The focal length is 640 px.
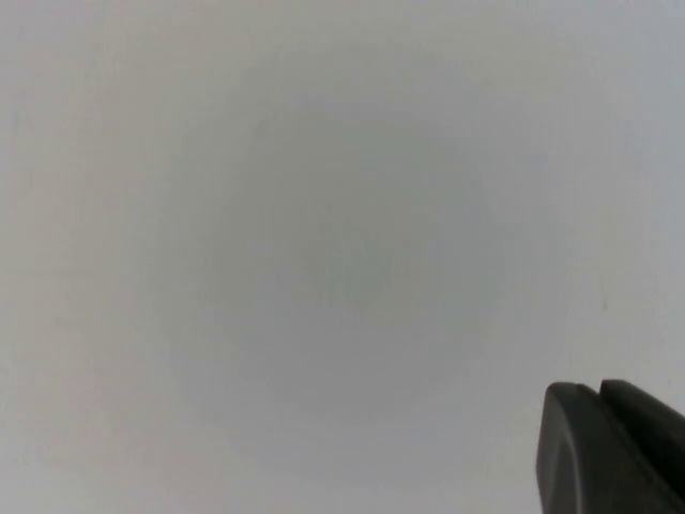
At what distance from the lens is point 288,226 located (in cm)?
31.1

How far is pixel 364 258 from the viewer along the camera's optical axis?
0.31 metres

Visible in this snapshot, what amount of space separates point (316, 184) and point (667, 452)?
23.8 cm

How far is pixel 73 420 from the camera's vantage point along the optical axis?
31.5 centimetres

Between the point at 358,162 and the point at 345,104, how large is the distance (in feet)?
0.09

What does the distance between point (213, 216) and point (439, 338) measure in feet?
0.41

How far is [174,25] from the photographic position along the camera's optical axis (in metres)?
0.30

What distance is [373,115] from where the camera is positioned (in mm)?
309

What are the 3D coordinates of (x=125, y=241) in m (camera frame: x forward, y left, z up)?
(0.311, 0.102, 0.012)

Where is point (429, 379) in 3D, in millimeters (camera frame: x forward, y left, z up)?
(314, -44, -55)

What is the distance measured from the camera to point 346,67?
1.010ft

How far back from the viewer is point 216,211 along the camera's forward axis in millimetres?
311

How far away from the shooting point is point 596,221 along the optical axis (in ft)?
1.03

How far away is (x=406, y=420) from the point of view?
31.5 cm

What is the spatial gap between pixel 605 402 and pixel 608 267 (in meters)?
0.23

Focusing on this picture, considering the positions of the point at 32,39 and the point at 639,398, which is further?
the point at 32,39

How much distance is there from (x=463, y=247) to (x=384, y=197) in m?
0.04

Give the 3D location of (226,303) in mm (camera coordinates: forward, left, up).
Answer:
(313, 54, -18)

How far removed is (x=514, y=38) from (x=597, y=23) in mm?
42
